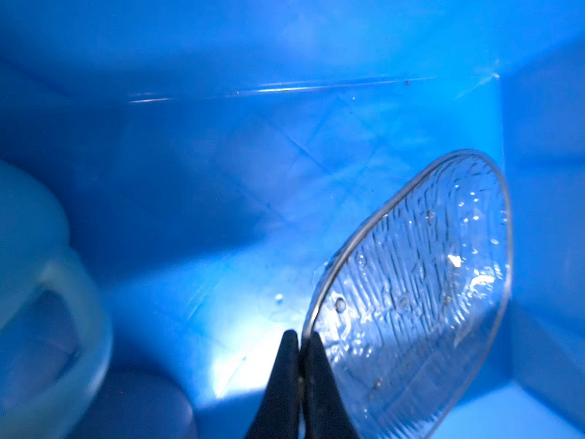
[request] depth from camera for pixel column 185, row 119
Roughly is fine. Tell me briefly.
[reply] Around 121 millimetres.
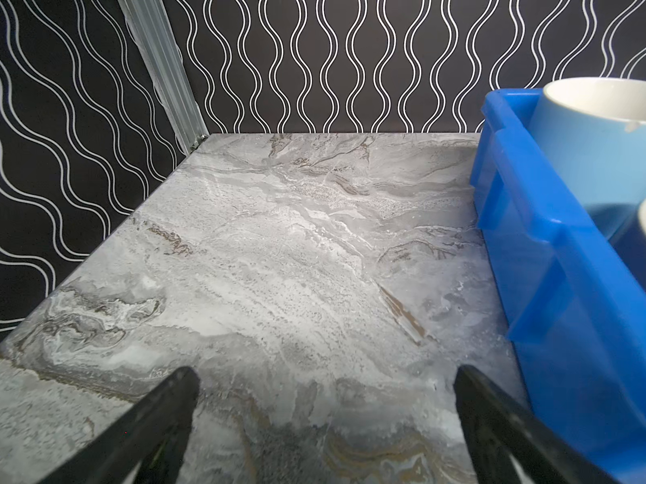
[request] depth from camera for pixel column 348, row 149
Roughly is fine. Tell me briefly.
[reply] Around 377 millimetres.
